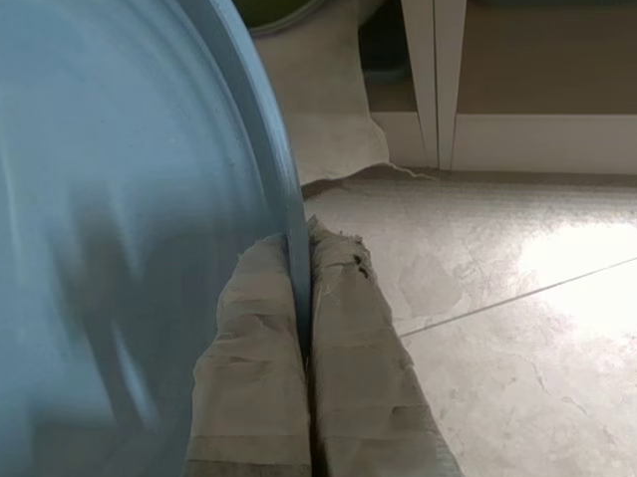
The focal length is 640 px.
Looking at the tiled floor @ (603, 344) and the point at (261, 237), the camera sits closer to the point at (261, 237).
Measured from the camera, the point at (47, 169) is 15.3 cm away.
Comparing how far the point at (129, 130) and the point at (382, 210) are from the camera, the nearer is the point at (129, 130).
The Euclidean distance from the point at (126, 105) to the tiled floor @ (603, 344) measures 90.6 cm.
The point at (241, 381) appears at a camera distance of 9.3 cm.
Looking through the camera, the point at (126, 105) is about 14.4 cm away.
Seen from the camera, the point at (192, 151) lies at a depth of 14.1 cm.
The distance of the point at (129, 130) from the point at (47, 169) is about 2.6 cm.
